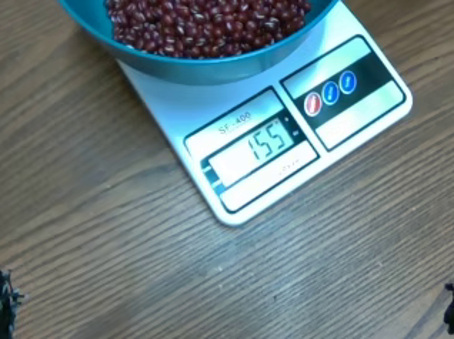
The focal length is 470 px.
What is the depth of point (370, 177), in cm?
30.3
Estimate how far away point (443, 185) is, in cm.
30.2
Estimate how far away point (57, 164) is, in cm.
29.9
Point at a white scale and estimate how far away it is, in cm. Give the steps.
Location: (260, 130)
Endpoints: (174, 149), (364, 29)
Apparent size = √((364 - 174)² + (149 - 29)²) = 225 px
Actual size ≈ 15.1 cm
Distance = focal length × actual size / apparent size = 470 × 15.1 / 225 = 31.5 cm
